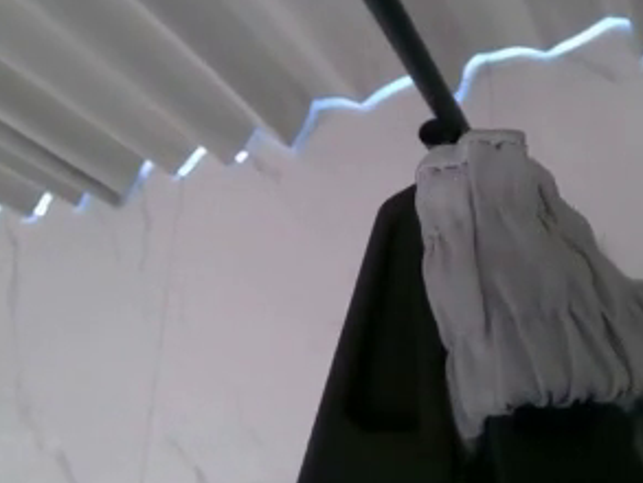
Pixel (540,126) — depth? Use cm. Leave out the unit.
137.6
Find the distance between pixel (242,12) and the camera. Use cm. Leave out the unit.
139.1
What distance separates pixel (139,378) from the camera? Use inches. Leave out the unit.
63.3
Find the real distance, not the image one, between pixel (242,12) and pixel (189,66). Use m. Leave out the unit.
0.167
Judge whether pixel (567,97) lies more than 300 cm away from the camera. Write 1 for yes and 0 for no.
0
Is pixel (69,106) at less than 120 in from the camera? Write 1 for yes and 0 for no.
1
